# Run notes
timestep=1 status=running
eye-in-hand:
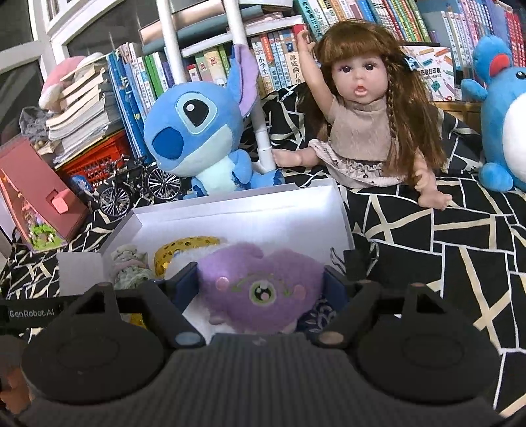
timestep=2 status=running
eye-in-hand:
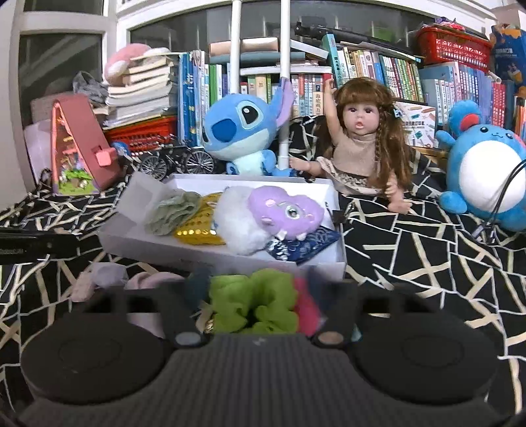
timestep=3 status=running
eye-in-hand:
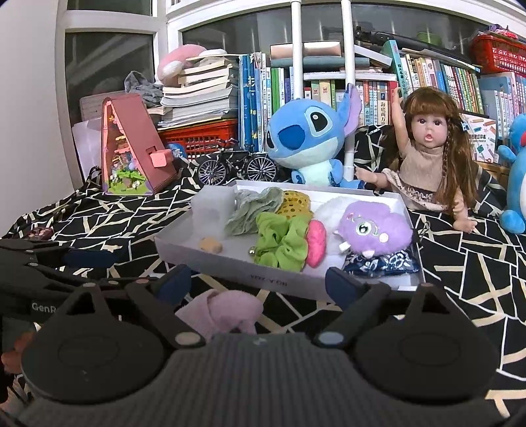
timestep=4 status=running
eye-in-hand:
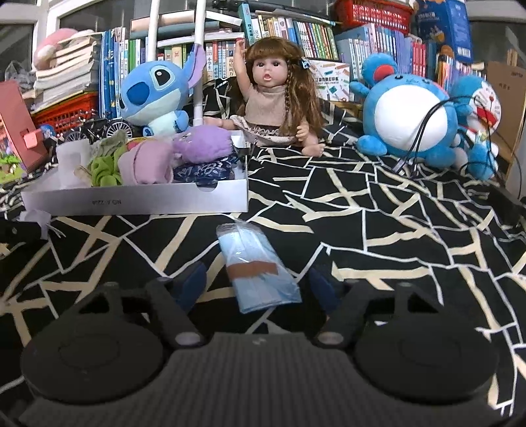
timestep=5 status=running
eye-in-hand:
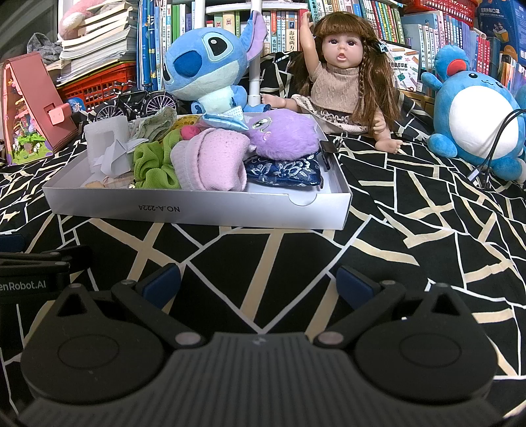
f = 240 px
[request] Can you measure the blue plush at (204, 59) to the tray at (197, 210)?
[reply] 25.0 centimeters.
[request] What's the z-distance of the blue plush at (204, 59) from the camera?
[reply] 30.0 centimeters.
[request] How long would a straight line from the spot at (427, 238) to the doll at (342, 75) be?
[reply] 28.7 centimeters.
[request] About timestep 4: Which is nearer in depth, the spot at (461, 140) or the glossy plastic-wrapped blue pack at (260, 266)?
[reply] The glossy plastic-wrapped blue pack at (260, 266).
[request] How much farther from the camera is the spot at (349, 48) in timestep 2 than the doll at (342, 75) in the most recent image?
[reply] 11.7 centimeters.
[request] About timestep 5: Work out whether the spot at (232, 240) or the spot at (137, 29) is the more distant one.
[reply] The spot at (137, 29).
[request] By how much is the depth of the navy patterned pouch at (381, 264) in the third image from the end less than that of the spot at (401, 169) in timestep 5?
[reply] 7.3 centimeters.
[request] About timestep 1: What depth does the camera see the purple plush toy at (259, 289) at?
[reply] 12.1 centimeters.
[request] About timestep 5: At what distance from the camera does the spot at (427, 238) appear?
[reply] 17.6 centimeters.
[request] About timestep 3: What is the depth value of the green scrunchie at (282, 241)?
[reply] 25.0 centimeters.
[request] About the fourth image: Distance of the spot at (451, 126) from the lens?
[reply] 33.3 centimeters.
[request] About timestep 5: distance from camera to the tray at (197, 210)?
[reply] 18.1 centimeters.
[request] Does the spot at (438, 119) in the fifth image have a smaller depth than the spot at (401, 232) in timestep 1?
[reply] Nope.
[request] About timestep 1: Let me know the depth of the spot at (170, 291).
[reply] 10.2 centimeters.
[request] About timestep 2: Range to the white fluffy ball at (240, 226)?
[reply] 24.7 centimeters.
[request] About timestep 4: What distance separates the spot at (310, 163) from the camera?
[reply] 37.6 centimeters.
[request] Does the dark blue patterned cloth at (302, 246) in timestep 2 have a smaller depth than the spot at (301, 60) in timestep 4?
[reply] Yep.
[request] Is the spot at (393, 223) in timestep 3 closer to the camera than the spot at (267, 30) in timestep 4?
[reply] Yep.
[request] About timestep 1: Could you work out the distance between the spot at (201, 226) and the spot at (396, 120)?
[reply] 27.5 centimeters.
